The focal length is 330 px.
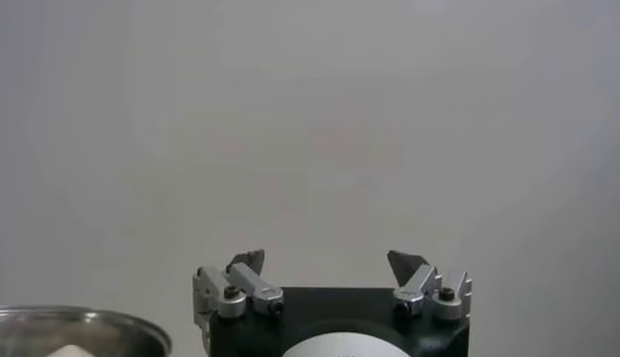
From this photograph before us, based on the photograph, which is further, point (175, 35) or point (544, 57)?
point (175, 35)

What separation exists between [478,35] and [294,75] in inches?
15.28

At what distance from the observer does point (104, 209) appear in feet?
2.277

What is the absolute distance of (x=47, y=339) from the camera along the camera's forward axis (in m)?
0.443

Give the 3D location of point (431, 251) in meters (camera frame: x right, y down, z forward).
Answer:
(0.236, 0.141, 0.626)

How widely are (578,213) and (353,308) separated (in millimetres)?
683

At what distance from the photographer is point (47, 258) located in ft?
2.253

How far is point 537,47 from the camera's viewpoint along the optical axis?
64.9cm

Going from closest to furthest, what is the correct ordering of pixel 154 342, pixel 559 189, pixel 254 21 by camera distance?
pixel 154 342 < pixel 559 189 < pixel 254 21

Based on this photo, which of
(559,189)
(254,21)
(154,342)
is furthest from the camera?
(254,21)

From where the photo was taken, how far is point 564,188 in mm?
622

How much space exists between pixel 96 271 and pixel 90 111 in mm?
353

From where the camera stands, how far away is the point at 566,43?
2.115 feet

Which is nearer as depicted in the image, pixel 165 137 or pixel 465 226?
pixel 465 226

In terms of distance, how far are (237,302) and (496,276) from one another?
2.025 ft

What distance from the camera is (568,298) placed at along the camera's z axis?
59.5 centimetres

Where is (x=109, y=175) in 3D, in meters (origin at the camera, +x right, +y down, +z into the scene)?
(-0.437, -0.007, 0.706)

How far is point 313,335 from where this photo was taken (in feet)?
0.425

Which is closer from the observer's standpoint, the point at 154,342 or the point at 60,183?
the point at 154,342

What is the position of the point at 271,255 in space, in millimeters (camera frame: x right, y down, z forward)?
(-76, 154, 649)

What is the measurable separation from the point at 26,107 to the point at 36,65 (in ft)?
0.333

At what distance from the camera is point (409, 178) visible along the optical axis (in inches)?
25.48

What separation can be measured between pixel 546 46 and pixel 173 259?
873 millimetres
